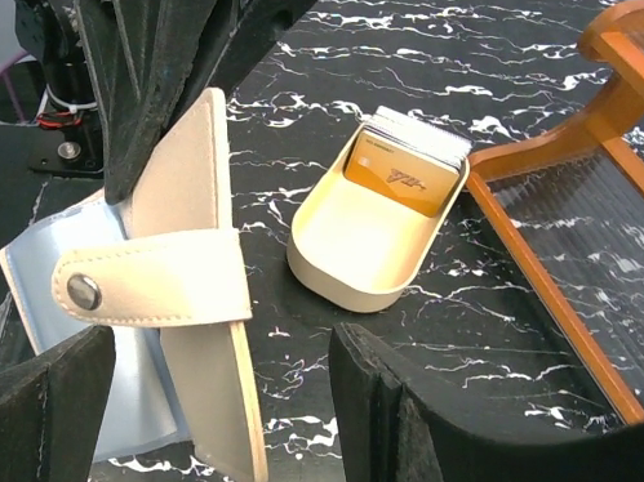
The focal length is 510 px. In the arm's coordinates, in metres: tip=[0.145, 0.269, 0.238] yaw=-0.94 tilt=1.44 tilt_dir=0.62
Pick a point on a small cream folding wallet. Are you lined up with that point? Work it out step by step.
Small cream folding wallet: at (154, 272)
Where the gripper would land if it went straight down: (221, 331)
Error right in the image ≈ -0.017 m
Error up in the image ≈ -0.003 m
Image right, in the arm's axes = (cos(yaw), sin(yaw)) = (cos(-0.94), sin(-0.94)) = (0.590, -0.808)
Image up, in the arm's axes = (-sin(yaw), cos(yaw)) = (0.808, 0.590)
Move = error right · image right + error up · image up = -0.017 · (0.590, -0.808) + (-0.003) · (0.808, 0.590) = (-0.012, 0.012) m
Goal = tip + move = (0.145, 0.269) + (-0.012, 0.012) = (0.133, 0.281) m
Length of the move = √((-0.012)² + 0.012²) = 0.017 m
Lined up (within 0.02 m)? 0.017 < 0.02, so yes
